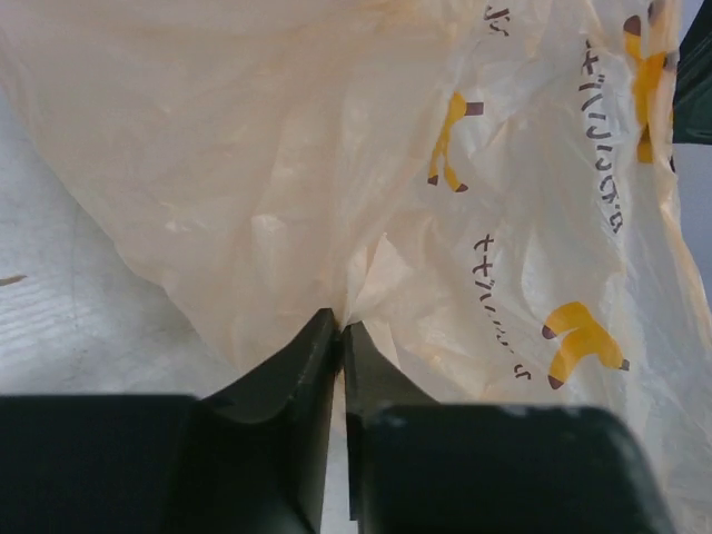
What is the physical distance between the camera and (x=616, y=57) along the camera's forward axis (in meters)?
0.161

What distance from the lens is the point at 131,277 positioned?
260mm

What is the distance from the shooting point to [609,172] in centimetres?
16.8

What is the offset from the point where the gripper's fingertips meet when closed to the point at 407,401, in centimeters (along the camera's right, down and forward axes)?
(1.5, 0.6, -7.2)

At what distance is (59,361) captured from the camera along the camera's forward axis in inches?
9.09

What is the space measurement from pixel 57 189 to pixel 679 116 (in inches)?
12.20

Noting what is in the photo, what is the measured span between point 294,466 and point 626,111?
0.579 feet

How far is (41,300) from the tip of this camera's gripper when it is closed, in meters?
0.181

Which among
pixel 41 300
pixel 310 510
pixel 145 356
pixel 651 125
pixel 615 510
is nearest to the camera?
pixel 615 510

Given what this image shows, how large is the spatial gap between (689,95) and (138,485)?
22.5 cm

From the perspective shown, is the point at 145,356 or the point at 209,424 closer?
the point at 209,424

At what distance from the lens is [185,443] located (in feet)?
0.103

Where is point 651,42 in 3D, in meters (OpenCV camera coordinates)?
(0.110, -0.085, 0.160)

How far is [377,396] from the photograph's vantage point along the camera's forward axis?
0.079m

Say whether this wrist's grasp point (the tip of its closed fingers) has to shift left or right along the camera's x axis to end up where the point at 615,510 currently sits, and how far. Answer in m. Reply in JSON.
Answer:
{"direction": "right", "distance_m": 0.022}

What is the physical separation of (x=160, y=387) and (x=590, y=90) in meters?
0.265

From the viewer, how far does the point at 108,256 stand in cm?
25.4

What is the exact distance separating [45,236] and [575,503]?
27.9 centimetres

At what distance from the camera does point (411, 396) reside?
7.9cm

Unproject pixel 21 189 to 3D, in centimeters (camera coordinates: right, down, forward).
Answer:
(-17.9, -4.4, 23.4)

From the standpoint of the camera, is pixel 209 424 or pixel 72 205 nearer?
pixel 209 424

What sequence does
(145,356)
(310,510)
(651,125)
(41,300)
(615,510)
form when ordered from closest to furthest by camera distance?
(615,510), (310,510), (651,125), (41,300), (145,356)

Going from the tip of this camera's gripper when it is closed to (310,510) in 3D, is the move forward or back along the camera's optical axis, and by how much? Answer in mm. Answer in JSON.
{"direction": "back", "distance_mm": 67}

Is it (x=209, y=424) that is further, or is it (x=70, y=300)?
(x=70, y=300)

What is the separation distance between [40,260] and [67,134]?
0.079 metres

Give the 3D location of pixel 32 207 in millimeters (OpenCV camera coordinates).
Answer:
(-174, -35, 235)

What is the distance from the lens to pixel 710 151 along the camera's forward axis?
623 mm
